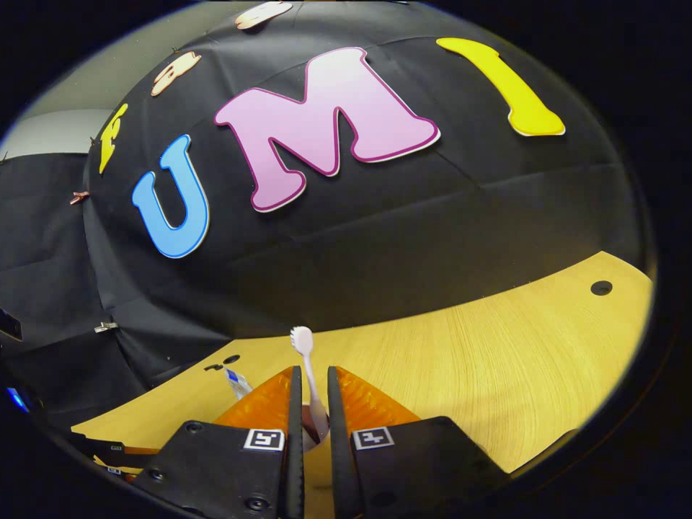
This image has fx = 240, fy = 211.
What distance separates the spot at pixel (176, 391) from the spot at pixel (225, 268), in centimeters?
38.0 centimeters
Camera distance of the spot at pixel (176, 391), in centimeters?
35.1 centimeters
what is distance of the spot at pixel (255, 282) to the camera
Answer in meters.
0.478 meters
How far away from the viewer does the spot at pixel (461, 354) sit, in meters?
0.263 meters
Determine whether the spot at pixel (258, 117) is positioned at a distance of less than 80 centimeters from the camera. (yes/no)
yes
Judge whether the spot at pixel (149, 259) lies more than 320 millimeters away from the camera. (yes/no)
yes
